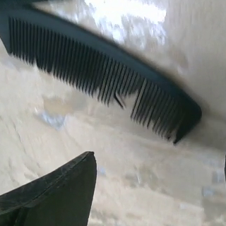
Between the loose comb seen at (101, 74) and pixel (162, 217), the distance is 0.115 m.
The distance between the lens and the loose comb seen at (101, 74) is 0.152 m.
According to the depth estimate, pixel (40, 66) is 0.169 m from the camera.
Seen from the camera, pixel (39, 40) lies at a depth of 0.158 m.
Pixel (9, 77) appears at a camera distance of 0.187 m.
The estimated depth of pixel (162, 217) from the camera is 0.199 m.
